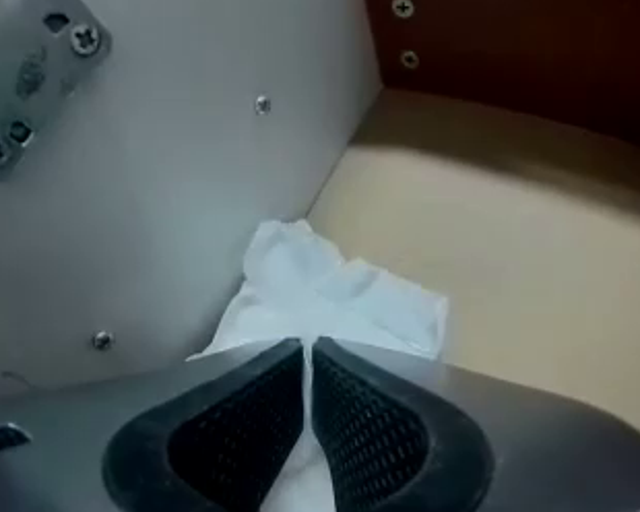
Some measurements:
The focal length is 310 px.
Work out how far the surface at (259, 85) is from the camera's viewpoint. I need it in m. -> Approximately 0.10 m
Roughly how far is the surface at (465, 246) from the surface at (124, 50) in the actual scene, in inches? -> Approximately 6 in
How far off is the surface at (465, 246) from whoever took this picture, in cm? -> Approximately 13 cm
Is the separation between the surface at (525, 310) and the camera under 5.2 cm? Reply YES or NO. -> NO
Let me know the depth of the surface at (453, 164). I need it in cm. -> Approximately 14 cm
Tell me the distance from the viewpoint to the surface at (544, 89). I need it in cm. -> Approximately 12 cm
